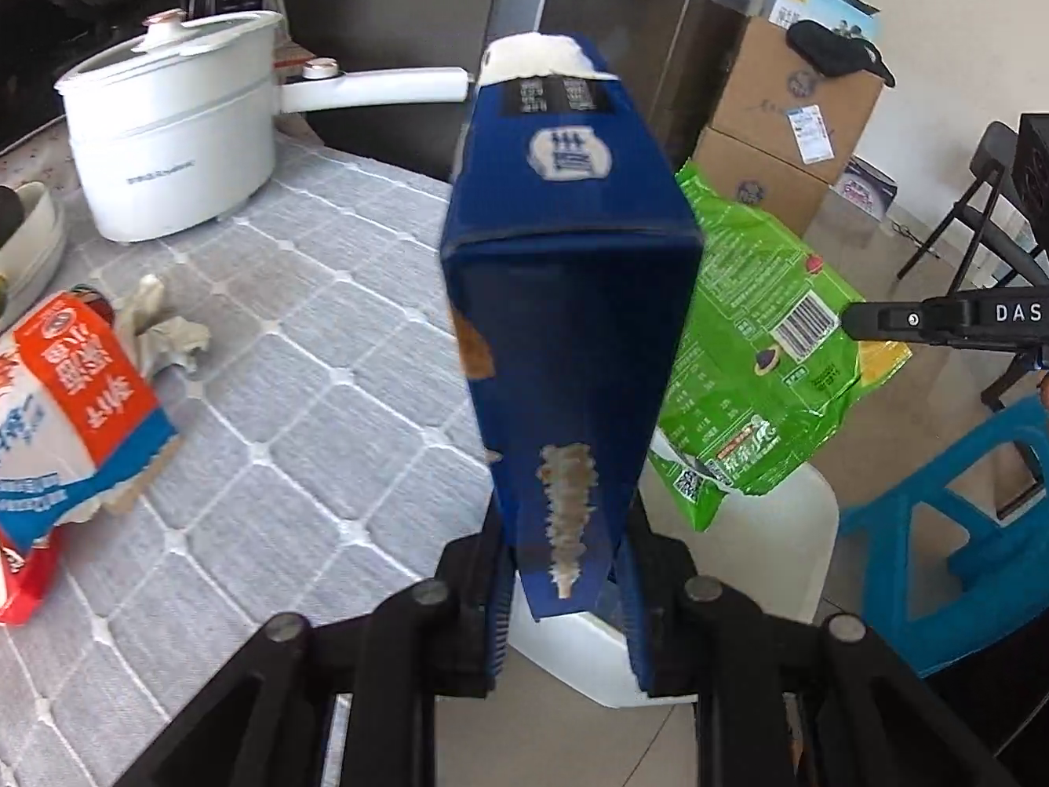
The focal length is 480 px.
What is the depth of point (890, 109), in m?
1.720
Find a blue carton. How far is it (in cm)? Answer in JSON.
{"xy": [569, 326], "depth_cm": 5.5}
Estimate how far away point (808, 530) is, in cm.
35.7
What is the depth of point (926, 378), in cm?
106.8
